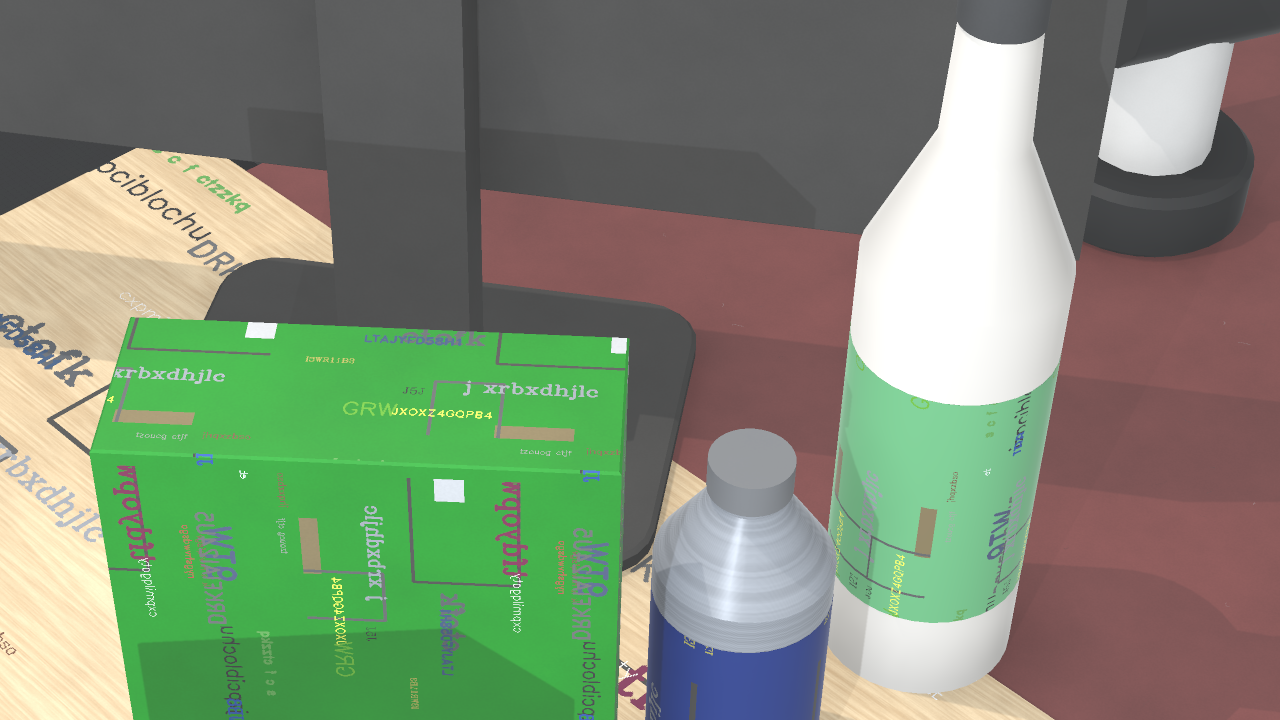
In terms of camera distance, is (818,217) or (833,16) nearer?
(833,16)

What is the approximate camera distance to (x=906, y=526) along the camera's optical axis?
88.6 cm

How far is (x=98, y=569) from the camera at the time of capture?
98.0 centimetres

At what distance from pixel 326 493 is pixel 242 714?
10.9 cm

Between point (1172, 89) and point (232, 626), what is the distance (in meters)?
0.55

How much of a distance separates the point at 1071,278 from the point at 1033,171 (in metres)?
0.05

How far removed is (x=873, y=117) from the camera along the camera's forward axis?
913 mm

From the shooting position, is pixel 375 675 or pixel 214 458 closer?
pixel 214 458

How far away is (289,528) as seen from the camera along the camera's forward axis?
750mm

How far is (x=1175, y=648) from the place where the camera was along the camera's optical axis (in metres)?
0.96

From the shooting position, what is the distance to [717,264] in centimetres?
114.3

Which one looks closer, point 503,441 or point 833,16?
point 503,441

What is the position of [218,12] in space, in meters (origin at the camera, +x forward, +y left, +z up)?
(0.931, 0.162, 0.134)

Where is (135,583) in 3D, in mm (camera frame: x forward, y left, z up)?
(768, 160, -71)

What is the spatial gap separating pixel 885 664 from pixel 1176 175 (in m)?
0.34

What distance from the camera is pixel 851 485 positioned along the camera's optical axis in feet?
2.94

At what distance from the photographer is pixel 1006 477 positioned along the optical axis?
873 millimetres
